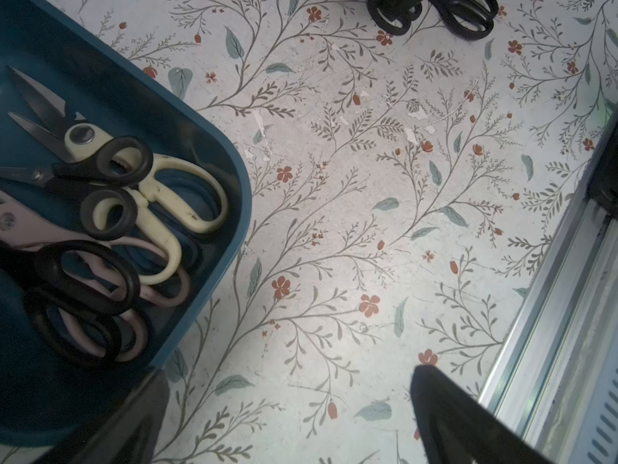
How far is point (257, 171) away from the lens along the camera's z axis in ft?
0.702

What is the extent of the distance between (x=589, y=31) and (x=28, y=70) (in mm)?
599

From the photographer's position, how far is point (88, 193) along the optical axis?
150mm

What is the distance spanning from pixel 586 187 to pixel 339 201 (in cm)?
27.9

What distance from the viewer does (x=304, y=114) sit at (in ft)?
0.770

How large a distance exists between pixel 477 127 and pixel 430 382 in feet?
0.907

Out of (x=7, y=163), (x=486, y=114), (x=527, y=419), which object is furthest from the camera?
(x=486, y=114)

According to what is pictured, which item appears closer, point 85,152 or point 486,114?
point 85,152

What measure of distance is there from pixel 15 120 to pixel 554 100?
51.1 cm

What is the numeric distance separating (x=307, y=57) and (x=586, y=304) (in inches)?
13.60

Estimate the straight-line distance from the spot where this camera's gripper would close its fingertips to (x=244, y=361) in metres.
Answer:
0.105

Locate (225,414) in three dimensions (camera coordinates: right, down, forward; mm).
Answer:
(-58, 118, 175)

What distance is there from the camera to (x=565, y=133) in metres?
0.310

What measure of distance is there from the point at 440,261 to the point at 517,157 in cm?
14.5

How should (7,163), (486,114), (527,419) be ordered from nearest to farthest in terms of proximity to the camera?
(7,163) → (527,419) → (486,114)

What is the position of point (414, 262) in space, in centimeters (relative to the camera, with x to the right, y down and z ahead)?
(9.0, 2.5, 23.5)

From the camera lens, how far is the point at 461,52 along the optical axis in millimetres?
297

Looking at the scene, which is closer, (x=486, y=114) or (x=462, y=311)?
(x=462, y=311)

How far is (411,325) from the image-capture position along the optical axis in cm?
22.3

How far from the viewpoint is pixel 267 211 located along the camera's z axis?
210 mm

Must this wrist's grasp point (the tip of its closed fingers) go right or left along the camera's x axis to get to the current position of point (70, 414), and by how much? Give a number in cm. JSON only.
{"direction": "left", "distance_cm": 10.5}

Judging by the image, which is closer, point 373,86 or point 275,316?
point 275,316

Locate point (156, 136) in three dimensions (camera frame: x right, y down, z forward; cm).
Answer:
(-11.3, -6.6, 18.3)

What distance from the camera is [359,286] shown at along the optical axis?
0.715 feet

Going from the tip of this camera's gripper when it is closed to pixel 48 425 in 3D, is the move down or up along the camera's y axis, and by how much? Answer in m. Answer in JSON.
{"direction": "down", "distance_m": 0.029}

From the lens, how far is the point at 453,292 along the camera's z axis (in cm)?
23.9

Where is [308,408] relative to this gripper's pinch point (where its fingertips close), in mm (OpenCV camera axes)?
(7, 70, 95)
